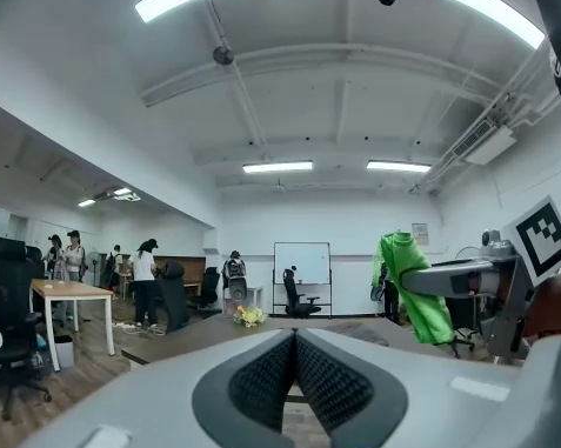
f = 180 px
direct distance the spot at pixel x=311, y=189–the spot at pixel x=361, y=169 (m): 1.24
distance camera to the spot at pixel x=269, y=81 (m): 2.02
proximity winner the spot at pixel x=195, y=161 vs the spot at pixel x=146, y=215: spot at pixel x=195, y=161
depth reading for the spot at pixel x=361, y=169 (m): 3.48
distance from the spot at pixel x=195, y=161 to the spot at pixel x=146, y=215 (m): 2.88
